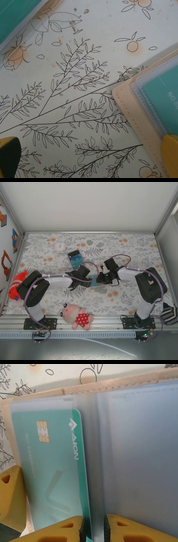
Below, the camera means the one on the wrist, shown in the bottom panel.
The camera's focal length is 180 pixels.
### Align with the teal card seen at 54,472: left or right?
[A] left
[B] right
A

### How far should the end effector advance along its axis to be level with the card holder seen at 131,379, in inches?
0.4 inches

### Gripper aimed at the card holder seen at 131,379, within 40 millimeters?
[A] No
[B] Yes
A

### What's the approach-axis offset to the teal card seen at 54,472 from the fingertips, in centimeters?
1.9 centimeters

